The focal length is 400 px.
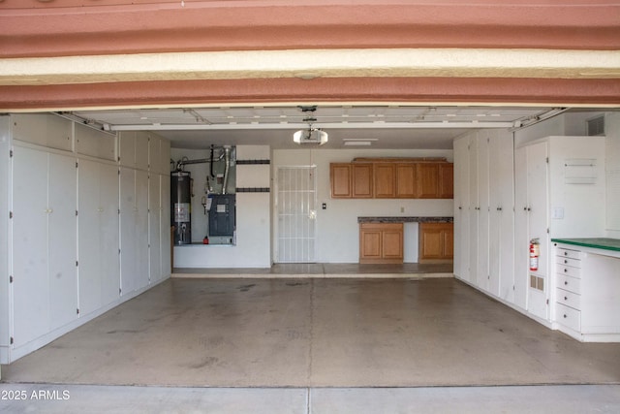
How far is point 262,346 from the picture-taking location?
4.09 m

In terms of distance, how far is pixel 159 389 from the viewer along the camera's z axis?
3.16 m

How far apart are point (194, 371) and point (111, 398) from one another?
2.21ft

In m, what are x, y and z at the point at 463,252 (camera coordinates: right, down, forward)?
(2.76, 0.82, 7.17)

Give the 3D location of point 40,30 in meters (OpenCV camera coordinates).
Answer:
(-1.53, -1.00, 2.26)

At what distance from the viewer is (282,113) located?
4.57 m

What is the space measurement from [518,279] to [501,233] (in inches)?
28.7

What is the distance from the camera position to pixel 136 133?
20.3 ft

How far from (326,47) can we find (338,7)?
0.74ft

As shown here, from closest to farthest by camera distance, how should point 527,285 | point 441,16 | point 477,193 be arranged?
point 441,16
point 527,285
point 477,193

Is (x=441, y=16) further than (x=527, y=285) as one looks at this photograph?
No

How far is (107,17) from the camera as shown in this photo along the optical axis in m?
2.21

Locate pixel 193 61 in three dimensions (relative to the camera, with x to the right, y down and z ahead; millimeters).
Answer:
(-690, -859, 2361)

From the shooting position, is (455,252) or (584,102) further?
(455,252)

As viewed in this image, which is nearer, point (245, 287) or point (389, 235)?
point (245, 287)

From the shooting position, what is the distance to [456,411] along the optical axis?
9.18 ft

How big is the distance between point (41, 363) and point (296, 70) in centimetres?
352

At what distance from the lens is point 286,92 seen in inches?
108

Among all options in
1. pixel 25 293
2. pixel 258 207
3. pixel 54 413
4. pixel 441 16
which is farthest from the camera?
pixel 258 207

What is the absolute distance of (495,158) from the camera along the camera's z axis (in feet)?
19.2

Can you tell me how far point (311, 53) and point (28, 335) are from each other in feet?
12.4

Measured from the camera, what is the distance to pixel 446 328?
465cm

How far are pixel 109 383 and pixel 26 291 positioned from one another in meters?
1.36
